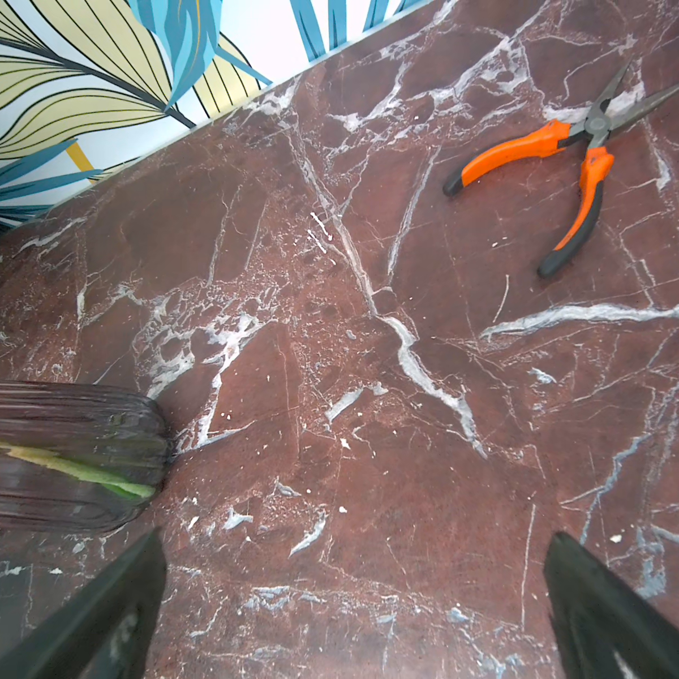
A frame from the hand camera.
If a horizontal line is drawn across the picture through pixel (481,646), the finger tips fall above it.
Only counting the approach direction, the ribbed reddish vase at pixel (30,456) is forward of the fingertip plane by 4.5 inches.
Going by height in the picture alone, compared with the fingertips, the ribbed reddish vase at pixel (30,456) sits higher.
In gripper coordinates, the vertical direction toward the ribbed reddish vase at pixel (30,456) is down.
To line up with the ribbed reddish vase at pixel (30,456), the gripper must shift left.
